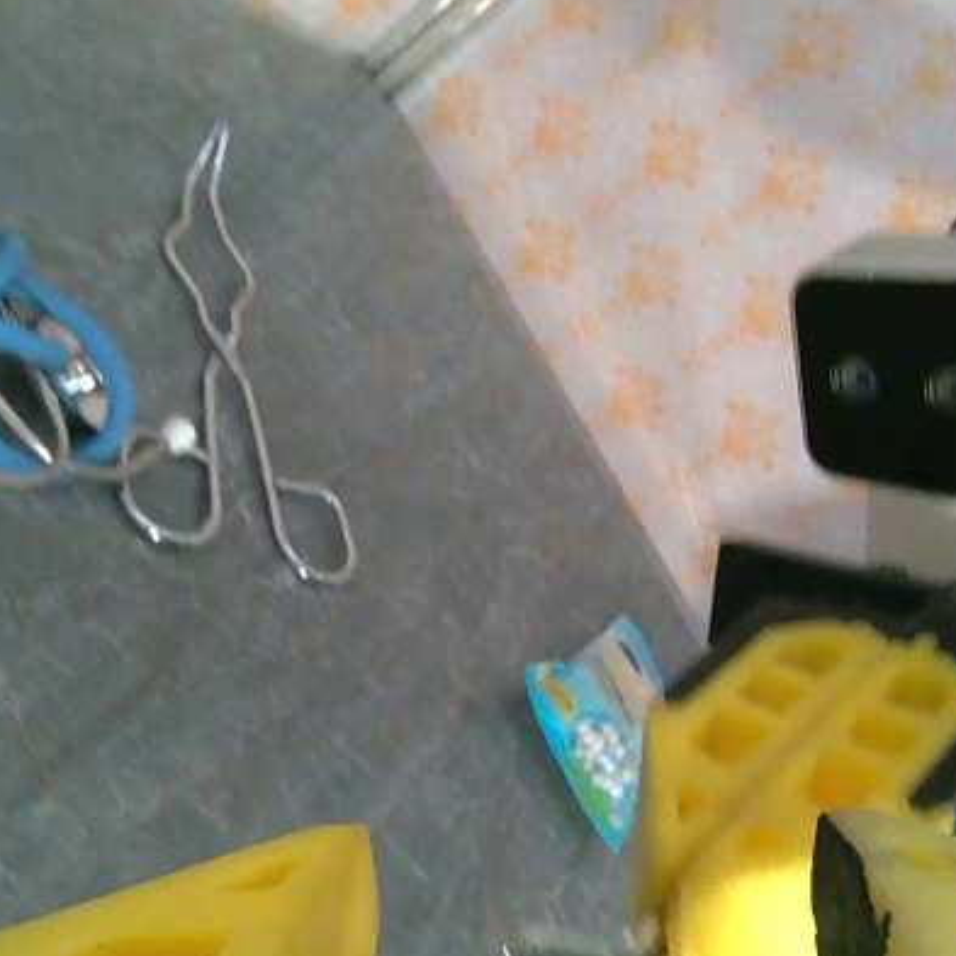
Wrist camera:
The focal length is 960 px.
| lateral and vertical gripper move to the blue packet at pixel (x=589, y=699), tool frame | left by 7 millimeters, down by 220 millimeters |
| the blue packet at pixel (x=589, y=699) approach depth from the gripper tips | 317 millimeters |
